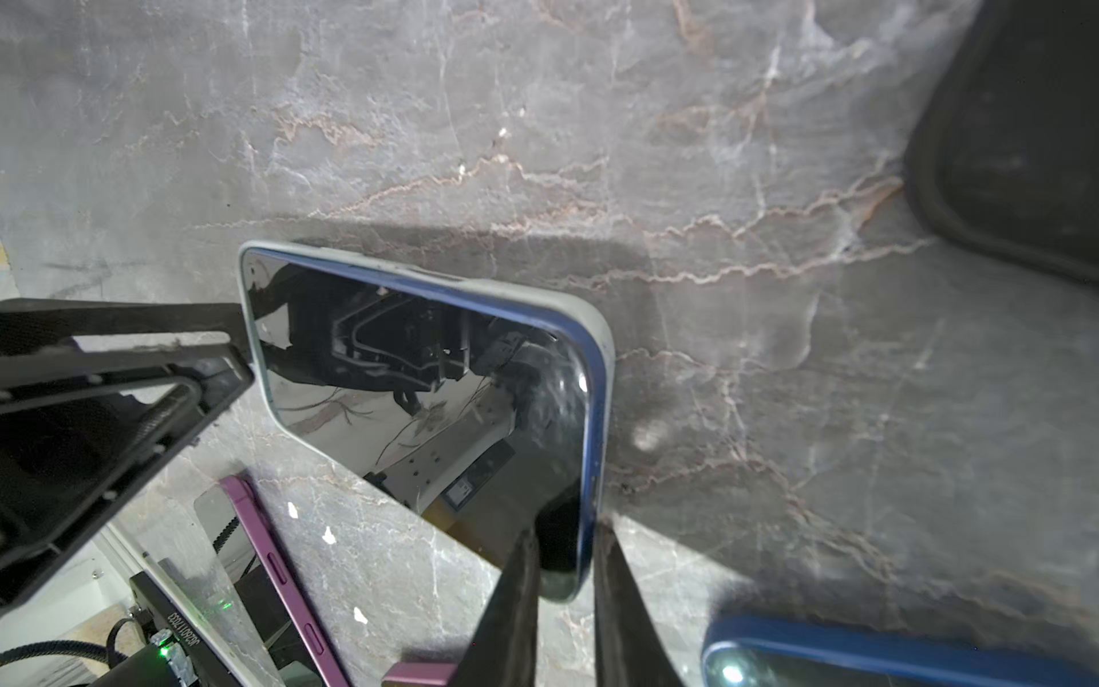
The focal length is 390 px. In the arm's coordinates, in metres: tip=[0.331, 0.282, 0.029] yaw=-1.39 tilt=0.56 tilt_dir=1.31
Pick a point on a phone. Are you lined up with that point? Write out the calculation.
Phone: at (415, 386)
Where the gripper would land: (559, 551)
Offset right in the image ≈ -0.047 m
Offset up in the image ≈ 0.031 m
Image right, in the arm's axes = (cos(yaw), sin(yaw)) = (cos(-1.39), sin(-1.39)) = (0.180, -0.984)
Image up, in the arm's axes = (-sin(yaw), cos(yaw)) = (0.984, 0.180)
Move = offset right × image right + offset up × image up = -0.047 × (0.180, -0.984) + 0.031 × (0.984, 0.180) = (0.022, 0.052) m
New position = tip + move = (0.331, 0.282) + (0.022, 0.052) = (0.353, 0.334) m
Length of the move = √(0.022² + 0.052²) = 0.056 m
Lined up (within 0.02 m)? 0.056 ≥ 0.02, so no
